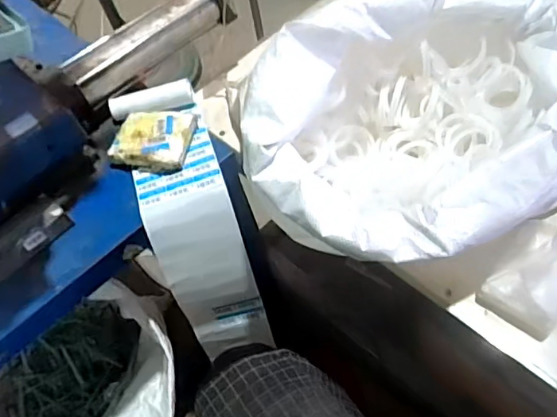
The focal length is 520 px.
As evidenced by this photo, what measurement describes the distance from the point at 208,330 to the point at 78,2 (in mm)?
1870

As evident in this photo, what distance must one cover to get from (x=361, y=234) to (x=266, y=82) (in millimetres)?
186

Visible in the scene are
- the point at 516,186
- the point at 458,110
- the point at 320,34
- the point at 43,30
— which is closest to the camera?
the point at 516,186

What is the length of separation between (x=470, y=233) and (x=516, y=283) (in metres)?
0.109

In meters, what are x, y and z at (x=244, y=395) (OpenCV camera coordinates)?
(-0.035, 0.199, 0.550)

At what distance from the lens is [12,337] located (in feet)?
2.003

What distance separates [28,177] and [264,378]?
37.3cm

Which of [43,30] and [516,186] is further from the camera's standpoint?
[43,30]

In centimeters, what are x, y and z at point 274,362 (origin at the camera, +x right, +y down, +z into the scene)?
(-0.3, 17.5, 58.5)

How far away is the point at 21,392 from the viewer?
1.013 m

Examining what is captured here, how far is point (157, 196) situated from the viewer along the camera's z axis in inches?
26.77

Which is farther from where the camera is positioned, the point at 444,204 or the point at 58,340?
the point at 58,340

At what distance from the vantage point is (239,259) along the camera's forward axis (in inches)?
27.48

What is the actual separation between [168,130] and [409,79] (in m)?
0.320

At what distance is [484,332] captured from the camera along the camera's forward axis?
58.3 centimetres

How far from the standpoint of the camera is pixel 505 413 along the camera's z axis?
0.847 m

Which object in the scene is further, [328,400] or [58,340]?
[58,340]

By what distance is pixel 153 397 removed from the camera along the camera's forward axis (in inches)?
35.01

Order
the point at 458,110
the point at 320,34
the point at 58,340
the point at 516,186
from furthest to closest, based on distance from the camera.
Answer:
1. the point at 58,340
2. the point at 458,110
3. the point at 320,34
4. the point at 516,186

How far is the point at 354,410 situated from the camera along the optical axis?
2.228 feet

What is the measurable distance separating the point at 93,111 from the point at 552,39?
597mm

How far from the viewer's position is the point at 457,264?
2.013 ft

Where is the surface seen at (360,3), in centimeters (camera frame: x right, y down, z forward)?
(8.9, -22.0, 55.3)
